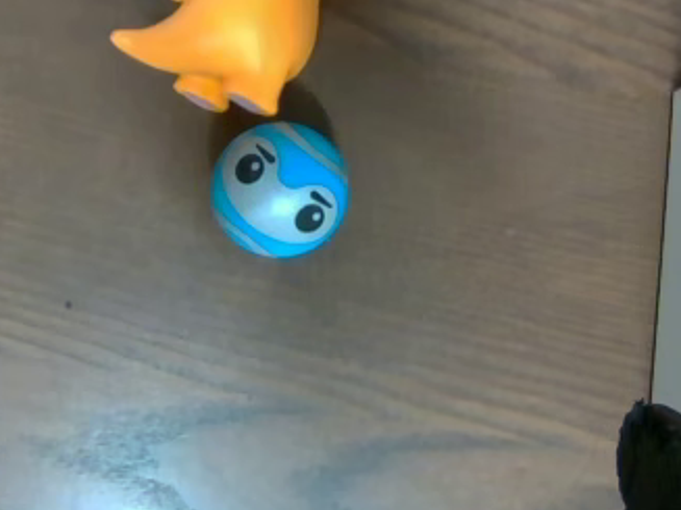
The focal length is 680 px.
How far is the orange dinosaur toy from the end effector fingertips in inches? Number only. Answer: 8.2
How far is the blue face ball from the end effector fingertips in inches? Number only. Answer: 6.9
